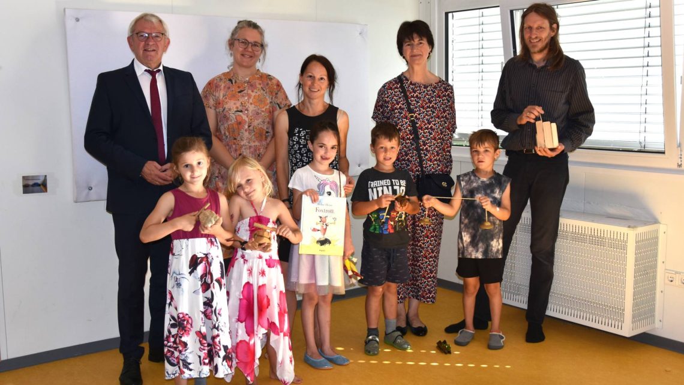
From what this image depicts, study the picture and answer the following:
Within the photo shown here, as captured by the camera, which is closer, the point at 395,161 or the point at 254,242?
the point at 254,242

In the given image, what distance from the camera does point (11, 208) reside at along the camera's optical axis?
3.44 metres

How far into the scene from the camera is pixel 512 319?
4.30 metres

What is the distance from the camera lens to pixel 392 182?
3.48 m

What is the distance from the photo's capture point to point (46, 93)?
3490mm

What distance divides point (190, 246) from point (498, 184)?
179 centimetres

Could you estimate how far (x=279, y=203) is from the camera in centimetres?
308

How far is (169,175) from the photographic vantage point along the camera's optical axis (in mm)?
3139

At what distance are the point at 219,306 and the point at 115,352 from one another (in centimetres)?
122

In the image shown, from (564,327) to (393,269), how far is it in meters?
1.39

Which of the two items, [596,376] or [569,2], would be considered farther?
[569,2]

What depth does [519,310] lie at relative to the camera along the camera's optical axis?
4.48m

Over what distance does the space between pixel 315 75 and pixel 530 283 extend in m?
1.86

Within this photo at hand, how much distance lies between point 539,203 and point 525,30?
3.35ft

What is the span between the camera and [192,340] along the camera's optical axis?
9.33 ft

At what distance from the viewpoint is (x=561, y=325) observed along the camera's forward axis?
4.20 m

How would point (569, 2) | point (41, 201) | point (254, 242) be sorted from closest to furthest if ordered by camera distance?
point (254, 242) → point (41, 201) → point (569, 2)

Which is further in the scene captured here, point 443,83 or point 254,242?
point 443,83

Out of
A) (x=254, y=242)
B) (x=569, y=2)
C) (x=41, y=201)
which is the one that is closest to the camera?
(x=254, y=242)

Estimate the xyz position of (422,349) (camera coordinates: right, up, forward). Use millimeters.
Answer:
(473, -918, 3732)

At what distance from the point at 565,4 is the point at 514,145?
3.85 ft

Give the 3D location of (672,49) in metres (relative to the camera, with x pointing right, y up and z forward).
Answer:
(1.91, 0.83, 3.68)

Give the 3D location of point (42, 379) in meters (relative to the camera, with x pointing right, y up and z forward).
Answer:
(-1.57, -0.98, 3.34)
